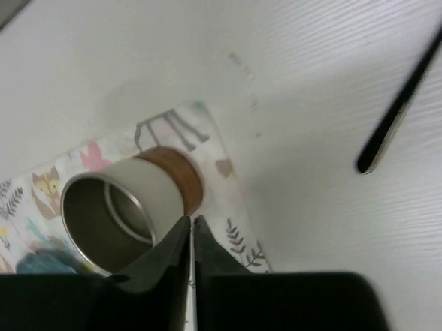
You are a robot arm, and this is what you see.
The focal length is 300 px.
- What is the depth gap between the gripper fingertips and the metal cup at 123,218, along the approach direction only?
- That'd be 4.4 centimetres.
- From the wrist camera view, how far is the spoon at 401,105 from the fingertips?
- Looks like 13.6 centimetres.
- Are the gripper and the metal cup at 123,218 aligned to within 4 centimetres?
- no
